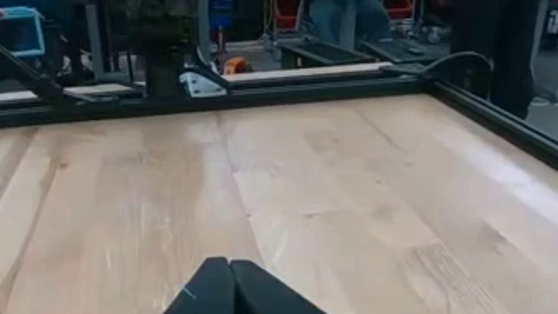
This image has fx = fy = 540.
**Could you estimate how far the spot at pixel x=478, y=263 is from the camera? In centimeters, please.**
The spot at pixel x=478, y=263 sits about 41.2 centimeters away.

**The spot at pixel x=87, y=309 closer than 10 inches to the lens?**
No.

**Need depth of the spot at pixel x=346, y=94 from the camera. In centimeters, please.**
It's 77.4 centimeters away.

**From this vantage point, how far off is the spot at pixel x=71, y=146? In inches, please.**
Roughly 24.5 inches.

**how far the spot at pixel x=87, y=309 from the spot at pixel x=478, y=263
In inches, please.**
Close to 11.0 inches.

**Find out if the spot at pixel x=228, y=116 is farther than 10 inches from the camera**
Yes.

